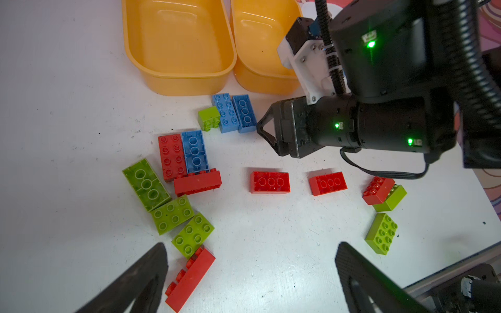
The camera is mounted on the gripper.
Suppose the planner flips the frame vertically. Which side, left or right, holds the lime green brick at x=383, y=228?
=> right
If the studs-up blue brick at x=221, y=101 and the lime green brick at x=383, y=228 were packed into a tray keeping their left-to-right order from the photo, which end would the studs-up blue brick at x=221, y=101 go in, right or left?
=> left
